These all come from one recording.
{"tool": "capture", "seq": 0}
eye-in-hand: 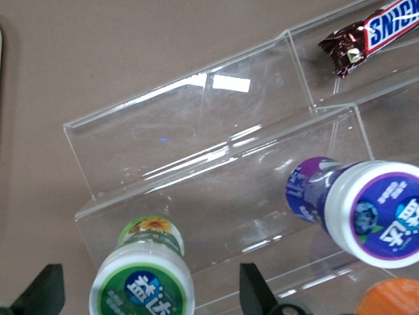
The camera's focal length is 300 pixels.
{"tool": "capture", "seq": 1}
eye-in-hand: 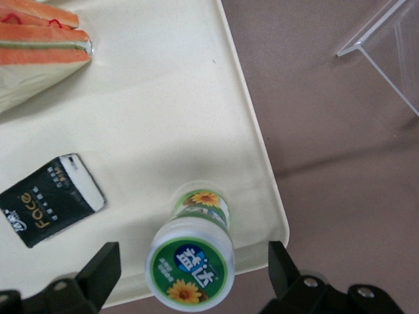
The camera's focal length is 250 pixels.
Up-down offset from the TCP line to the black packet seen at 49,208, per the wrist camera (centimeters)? I'd say 0.6 centimeters up.
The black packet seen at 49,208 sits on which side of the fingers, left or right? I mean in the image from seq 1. It's left for the black packet seen at 49,208.
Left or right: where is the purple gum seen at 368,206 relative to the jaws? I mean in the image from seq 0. Right, no doubt.
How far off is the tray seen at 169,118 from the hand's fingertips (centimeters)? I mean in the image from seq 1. approx 10.8 centimeters
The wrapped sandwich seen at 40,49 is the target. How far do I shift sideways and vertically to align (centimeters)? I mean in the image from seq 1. 10.6 centimeters to the left and 12.3 centimeters up should do it.
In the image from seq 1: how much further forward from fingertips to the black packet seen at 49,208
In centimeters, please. Close to 4.9 centimeters.
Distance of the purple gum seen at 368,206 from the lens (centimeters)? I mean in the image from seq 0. Roughly 15.0 centimeters.
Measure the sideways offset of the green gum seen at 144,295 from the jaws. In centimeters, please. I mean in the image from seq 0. Just about 0.5 centimeters to the left.
